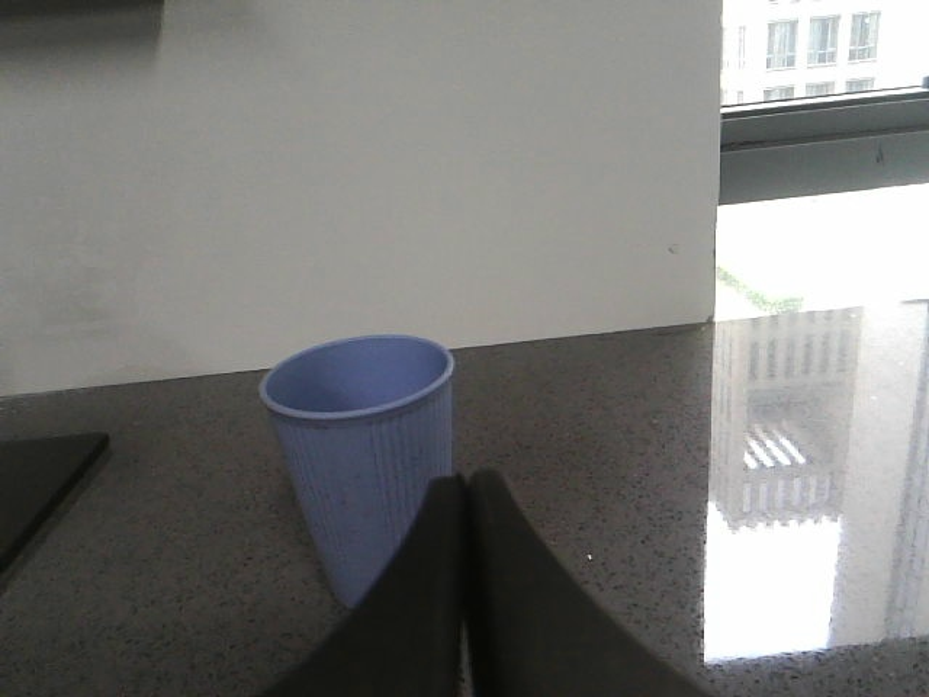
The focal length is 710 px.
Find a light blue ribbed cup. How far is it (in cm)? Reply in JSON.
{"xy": [337, 388], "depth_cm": 33.5}
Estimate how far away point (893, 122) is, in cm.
90.0
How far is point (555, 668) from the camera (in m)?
0.06
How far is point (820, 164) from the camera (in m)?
0.89
